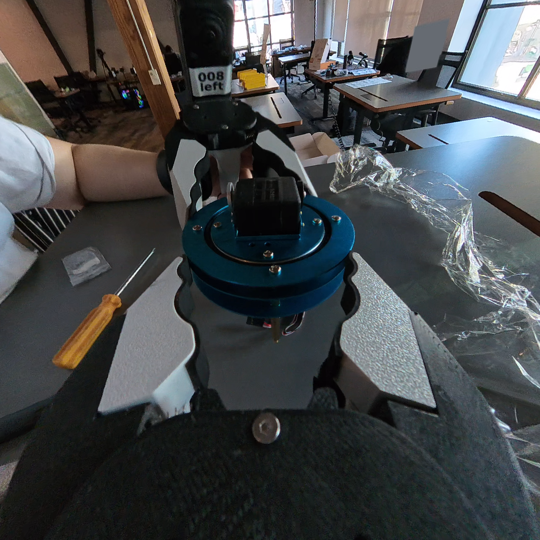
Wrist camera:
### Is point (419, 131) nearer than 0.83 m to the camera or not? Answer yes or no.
No

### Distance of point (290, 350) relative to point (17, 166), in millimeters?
401 mm

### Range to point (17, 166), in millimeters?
285 mm

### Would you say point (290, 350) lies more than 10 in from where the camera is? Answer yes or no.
No

